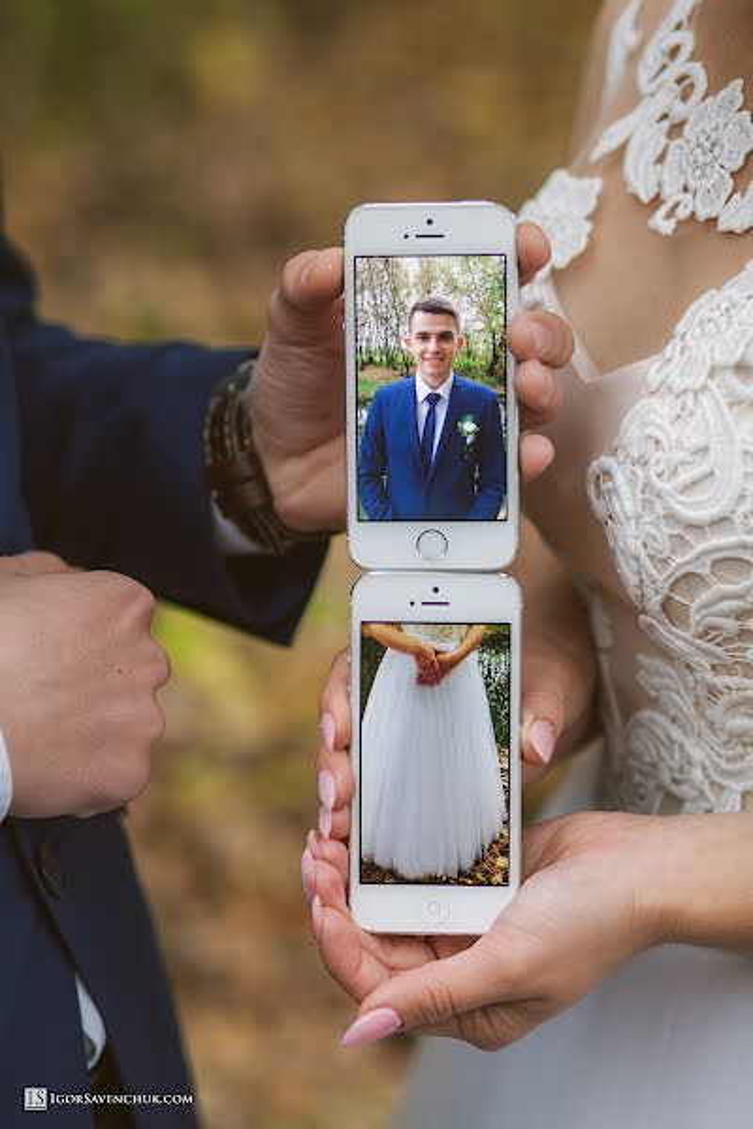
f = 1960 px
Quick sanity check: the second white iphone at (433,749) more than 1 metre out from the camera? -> no
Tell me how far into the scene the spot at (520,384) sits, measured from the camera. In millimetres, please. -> About 650 millimetres.
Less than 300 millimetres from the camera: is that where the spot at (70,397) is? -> no
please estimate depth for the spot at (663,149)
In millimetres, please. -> 691 millimetres or so.
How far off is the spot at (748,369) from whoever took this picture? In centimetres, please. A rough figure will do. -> The spot at (748,369) sits about 63 centimetres away.
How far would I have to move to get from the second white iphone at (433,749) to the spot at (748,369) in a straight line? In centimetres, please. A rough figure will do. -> I get 17 centimetres.
